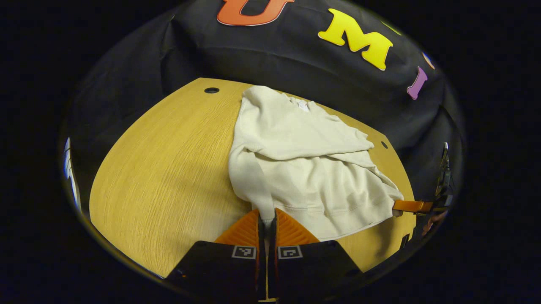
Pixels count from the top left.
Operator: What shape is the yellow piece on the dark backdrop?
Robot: It is shaped like a capital letter M.
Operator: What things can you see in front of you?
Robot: I can see a cream garment on a wooden table, a dark cloth backdrop with colourful letters on it, and my orange and black gripper fingers.
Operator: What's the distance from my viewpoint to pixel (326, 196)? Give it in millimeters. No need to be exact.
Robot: 194
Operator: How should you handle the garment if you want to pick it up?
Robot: Pinch a fold or edge of the fabric firmly and lift it slowly so that it doesn't slip or snag.
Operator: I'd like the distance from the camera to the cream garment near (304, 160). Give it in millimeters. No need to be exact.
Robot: 247
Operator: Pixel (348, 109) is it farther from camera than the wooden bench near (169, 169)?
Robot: Yes
